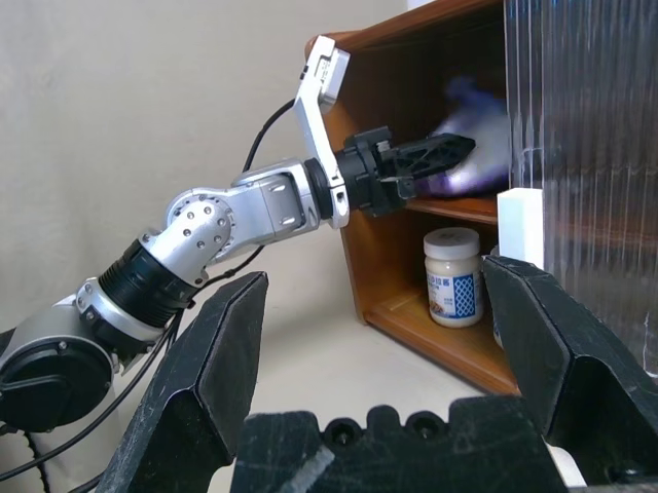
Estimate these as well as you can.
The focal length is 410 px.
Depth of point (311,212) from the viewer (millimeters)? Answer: 308 mm from the camera.
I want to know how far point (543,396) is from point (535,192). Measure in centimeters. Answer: The distance is about 21.6 cm.
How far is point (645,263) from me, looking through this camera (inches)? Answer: Around 9.1 in.
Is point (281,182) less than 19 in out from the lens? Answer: Yes
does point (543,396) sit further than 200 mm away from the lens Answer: No
